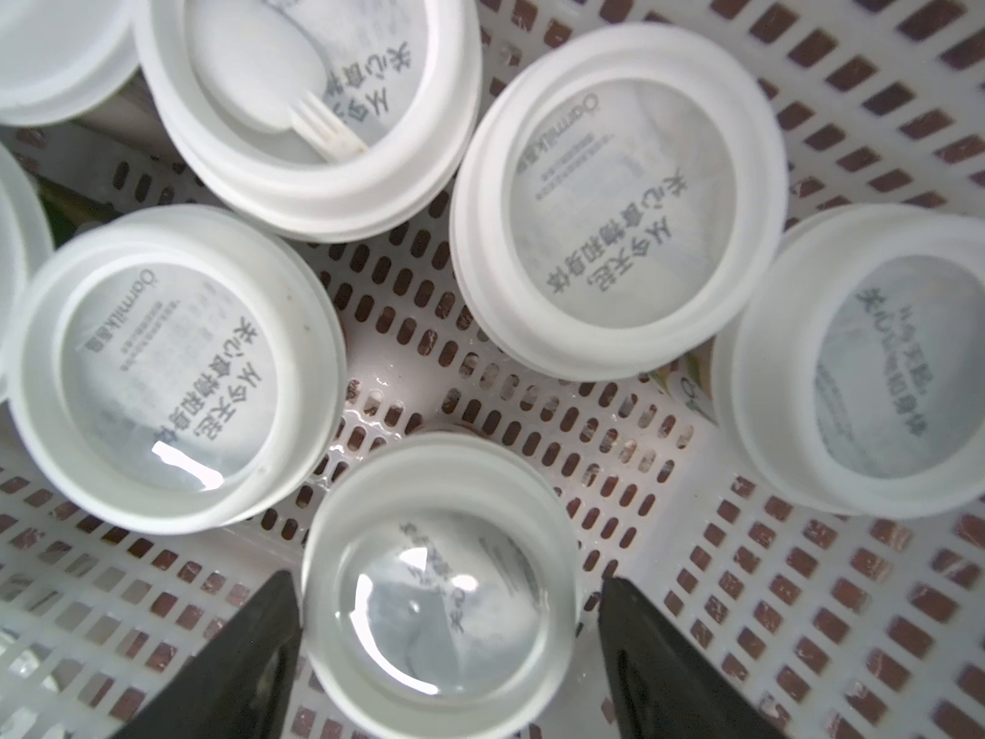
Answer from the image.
[request] Please state the horizontal and vertical adjustment that aligns the gripper's axis with the yogurt cup located at 176,363. (in millimeters)
[reply] 66 mm left, 43 mm up
[request] How far must the jaws travel forward to reach the level of the yogurt cup located at 176,363? (in millimeters)
[reply] 26 mm
